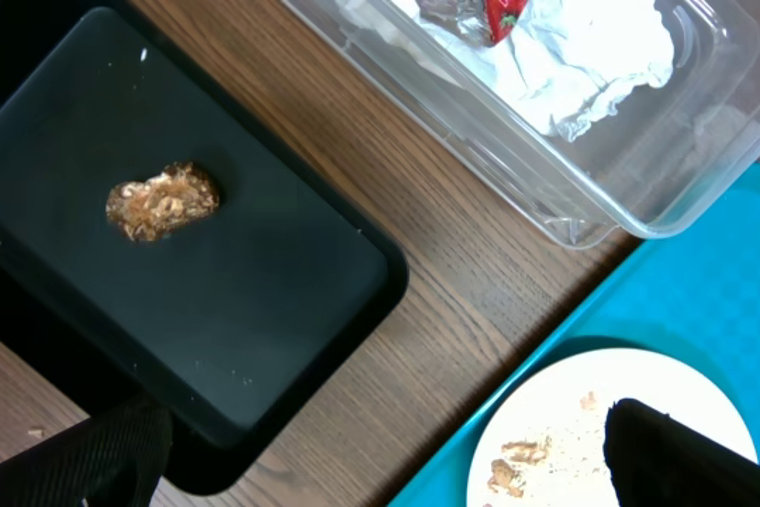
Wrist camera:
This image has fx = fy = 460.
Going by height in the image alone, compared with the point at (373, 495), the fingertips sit higher.
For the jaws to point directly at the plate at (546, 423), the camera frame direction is down.
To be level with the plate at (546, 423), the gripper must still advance 0.148 m.
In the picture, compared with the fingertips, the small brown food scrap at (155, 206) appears higher.
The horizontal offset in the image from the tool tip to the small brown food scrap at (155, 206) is 0.136 m to the left.
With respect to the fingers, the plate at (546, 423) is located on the right.
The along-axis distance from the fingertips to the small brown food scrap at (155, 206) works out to 0.180 m.
